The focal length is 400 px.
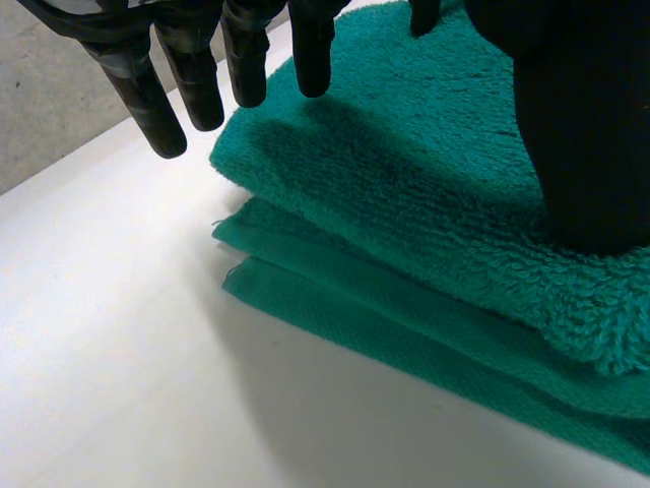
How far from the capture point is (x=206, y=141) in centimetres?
34.1

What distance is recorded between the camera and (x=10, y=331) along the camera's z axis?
0.229m

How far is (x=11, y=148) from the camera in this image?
1.762ft

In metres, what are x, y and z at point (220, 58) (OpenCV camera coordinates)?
(-0.166, -0.298, 0.625)

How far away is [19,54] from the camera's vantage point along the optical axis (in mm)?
506

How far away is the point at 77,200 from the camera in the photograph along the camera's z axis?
0.373 metres

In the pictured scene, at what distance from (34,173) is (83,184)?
228 mm

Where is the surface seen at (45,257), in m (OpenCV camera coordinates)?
(-0.211, 0.008, 0.297)

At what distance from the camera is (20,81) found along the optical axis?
516 millimetres

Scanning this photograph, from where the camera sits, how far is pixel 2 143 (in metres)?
0.530

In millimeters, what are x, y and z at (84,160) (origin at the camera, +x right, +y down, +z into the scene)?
(-302, -109, 496)

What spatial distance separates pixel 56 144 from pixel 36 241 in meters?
0.302

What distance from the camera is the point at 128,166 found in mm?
387

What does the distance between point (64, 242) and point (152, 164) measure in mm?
101

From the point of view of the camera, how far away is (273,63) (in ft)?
1.533
